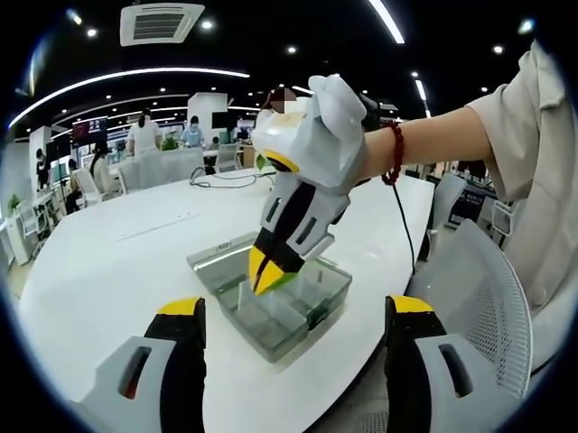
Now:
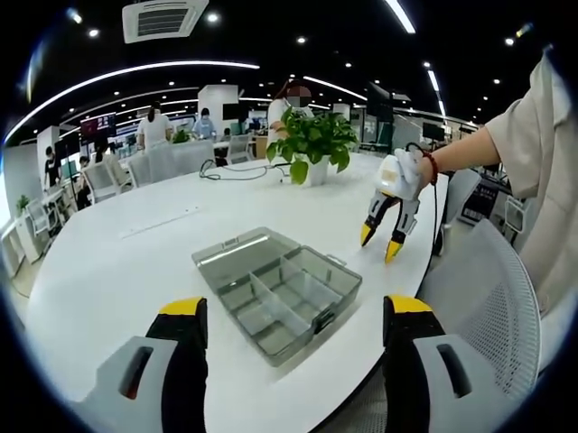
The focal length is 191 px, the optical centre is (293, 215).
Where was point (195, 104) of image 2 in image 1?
[185, 111]
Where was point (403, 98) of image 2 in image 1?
[390, 108]
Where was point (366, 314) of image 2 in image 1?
[358, 311]
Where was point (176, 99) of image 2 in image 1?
[166, 106]
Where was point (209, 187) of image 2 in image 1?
[199, 194]
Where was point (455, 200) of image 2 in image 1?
[441, 207]
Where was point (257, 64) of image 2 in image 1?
[248, 73]
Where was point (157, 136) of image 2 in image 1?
[147, 143]
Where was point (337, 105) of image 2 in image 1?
hidden
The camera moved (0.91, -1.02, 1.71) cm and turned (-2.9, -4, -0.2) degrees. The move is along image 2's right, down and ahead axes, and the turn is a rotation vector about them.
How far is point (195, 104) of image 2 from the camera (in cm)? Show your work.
In image 1: (185, 111)
Lens distortion: too large to triangulate
Depth by eye ≈ 491.2 cm
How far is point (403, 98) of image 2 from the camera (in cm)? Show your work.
In image 1: (390, 108)
Lens distortion: too large to triangulate
Depth by eye ≈ 427.6 cm
